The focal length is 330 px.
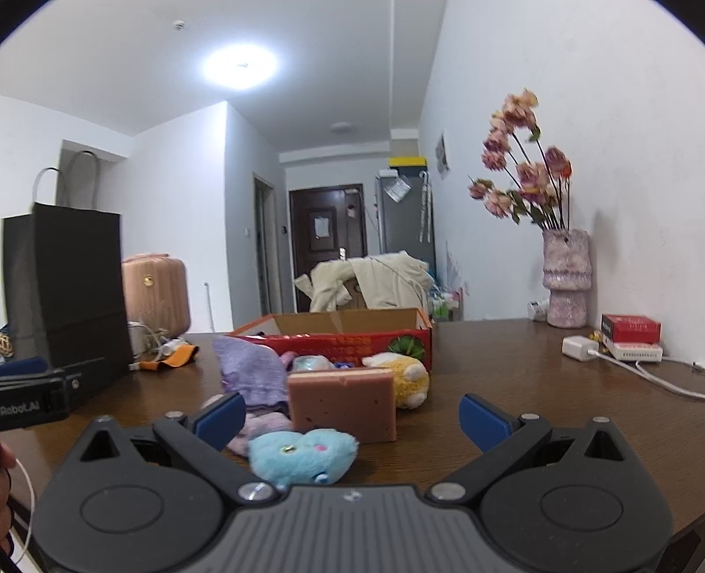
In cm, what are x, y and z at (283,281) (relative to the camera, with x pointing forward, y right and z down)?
(471.8, -104.1, -53.9)

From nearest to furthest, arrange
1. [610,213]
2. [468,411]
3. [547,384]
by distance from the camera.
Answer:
[468,411] → [547,384] → [610,213]

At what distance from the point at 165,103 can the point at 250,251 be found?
1.96m

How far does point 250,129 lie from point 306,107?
0.76 m

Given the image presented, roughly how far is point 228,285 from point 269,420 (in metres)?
2.91

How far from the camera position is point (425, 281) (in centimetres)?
133.4

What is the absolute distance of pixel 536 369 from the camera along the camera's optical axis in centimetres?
45.1

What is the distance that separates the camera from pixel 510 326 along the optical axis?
75.5 cm

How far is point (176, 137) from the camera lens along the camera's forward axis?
2726 mm

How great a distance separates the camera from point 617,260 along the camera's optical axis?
553 mm

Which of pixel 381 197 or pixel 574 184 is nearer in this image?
pixel 574 184

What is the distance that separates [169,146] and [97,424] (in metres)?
3.78

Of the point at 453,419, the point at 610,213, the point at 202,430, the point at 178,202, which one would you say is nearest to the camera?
the point at 202,430

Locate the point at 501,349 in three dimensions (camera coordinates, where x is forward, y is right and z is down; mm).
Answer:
(580, 281, 59)

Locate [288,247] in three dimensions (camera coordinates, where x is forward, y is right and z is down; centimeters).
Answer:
(492.6, -101.5, -108.5)

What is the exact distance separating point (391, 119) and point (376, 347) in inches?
145.62

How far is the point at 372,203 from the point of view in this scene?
481.2 cm

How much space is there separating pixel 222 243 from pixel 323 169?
8.499 feet

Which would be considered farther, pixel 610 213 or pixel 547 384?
pixel 610 213

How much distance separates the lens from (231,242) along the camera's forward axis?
3037 millimetres

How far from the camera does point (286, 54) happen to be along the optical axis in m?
2.02

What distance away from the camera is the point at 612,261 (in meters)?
0.57
